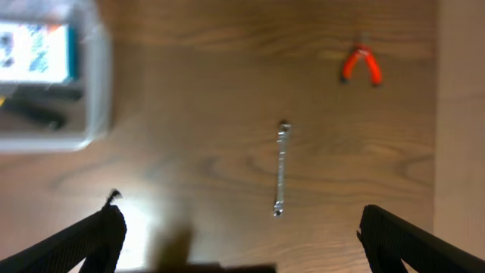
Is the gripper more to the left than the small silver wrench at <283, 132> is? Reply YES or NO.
YES

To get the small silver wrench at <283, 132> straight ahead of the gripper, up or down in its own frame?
down

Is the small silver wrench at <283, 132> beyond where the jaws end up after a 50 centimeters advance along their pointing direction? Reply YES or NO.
NO

